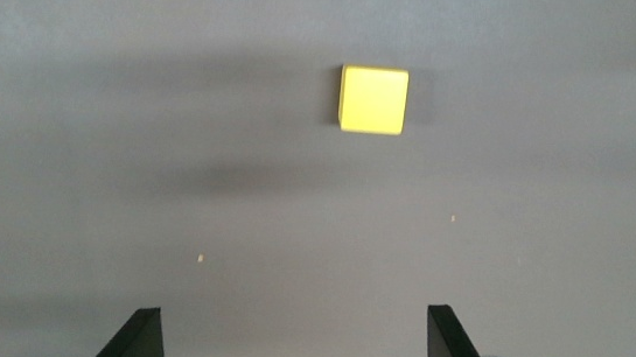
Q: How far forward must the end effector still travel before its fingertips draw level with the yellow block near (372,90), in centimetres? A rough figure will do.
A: Approx. 20 cm.
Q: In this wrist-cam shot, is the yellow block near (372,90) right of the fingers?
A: Yes.
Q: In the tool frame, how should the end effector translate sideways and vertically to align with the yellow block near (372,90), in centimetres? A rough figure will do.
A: Right 5 cm, up 8 cm.
